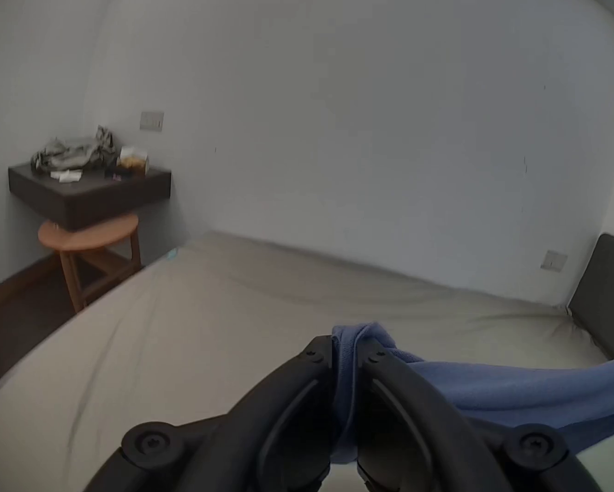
depth separation pixel (x=386, y=93) to pixel (x=259, y=144) - 7.3in
true distance pixel (x=290, y=312) to pixel (x=570, y=269) - 57.1in
range to pixel (x=290, y=312) - 31.3in
line length pixel (x=511, y=311) to pixel (x=259, y=144) - 53.5in
measured distance pixel (x=560, y=303) to pixel (x=386, y=93) - 58.2in
